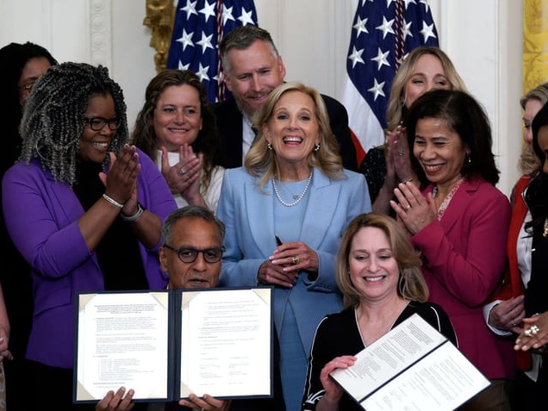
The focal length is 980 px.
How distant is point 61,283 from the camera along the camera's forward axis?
3.97 metres

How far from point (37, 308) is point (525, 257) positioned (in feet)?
6.37

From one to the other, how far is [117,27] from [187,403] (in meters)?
3.96

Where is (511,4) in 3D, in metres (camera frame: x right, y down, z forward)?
(1.53, -1.30, 6.33)

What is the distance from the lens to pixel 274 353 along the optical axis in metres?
3.49

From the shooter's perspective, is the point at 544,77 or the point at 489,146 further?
the point at 544,77

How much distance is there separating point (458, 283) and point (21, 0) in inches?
155

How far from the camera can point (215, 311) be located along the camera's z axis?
11.0 ft

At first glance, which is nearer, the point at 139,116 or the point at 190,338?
the point at 190,338

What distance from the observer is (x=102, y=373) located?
330cm

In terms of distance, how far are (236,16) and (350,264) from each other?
3086mm

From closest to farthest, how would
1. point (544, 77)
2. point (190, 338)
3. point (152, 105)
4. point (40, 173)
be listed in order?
point (190, 338)
point (40, 173)
point (152, 105)
point (544, 77)

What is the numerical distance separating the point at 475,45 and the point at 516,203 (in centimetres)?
263

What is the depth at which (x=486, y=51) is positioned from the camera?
20.8 feet

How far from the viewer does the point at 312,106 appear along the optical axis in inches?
171

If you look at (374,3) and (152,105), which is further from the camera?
(374,3)

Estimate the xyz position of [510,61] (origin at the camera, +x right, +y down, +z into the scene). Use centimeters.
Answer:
(153, -93, 635)

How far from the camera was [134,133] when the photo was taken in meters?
4.97

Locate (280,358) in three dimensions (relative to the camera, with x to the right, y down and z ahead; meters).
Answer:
(0.03, 0.61, 3.93)

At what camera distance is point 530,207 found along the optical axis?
372 centimetres

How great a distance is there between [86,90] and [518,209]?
1831mm

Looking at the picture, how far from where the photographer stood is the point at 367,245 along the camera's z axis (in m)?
3.67

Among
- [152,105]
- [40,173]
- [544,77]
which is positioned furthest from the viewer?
[544,77]
